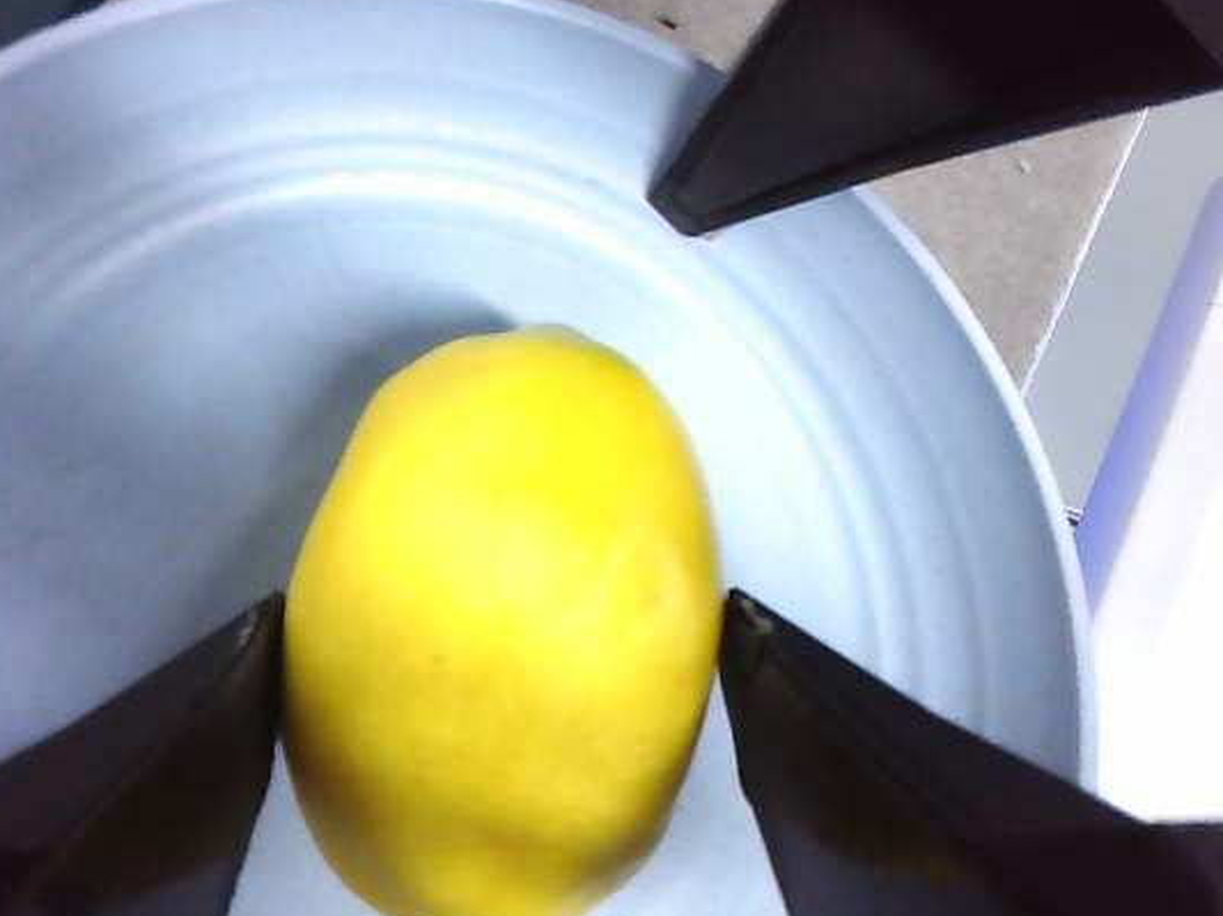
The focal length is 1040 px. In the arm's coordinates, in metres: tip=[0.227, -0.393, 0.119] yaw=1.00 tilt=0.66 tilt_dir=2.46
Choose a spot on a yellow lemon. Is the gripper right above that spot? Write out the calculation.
Yellow lemon: at (501, 625)
Where the gripper would land: (505, 627)
Error right in the image ≈ -0.004 m
Error up in the image ≈ -0.004 m
Image right, in the arm's axes = (cos(yaw), sin(yaw)) = (cos(1.00), sin(1.00)) = (0.540, 0.841)
Image up, in the arm's axes = (-sin(yaw), cos(yaw)) = (-0.841, 0.540)
Move = error right × image right + error up × image up = -0.004 × (0.540, 0.841) + (-0.004) × (-0.841, 0.540) = (0.001, -0.006) m
New position = tip + move = (0.227, -0.393) + (0.001, -0.006) = (0.228, -0.399) m
Distance to move = √(0.001² + (-0.006)²) = 0.006 m
Lined up (within 0.02 m)? 0.006 < 0.02, so yes
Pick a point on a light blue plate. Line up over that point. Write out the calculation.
Light blue plate: at (56, 324)
Where the gripper would land: (505, 627)
Error right in the image ≈ -0.074 m
Error up in the image ≈ 0.055 m
Image right, in the arm's axes = (cos(yaw), sin(yaw)) = (cos(1.00), sin(1.00)) = (0.540, 0.841)
Image up, in the arm's axes = (-sin(yaw), cos(yaw)) = (-0.841, 0.540)
Move = error right × image right + error up × image up = -0.074 × (0.540, 0.841) + 0.055 × (-0.841, 0.540) = (-0.086, -0.033) m
New position = tip + move = (0.227, -0.393) + (-0.086, -0.033) = (0.141, -0.426) m
Distance to move = √((-0.086)² + (-0.033)²) = 0.092 m
Lined up before moving (within 0.02 m)? 0.092 ≥ 0.02, so no
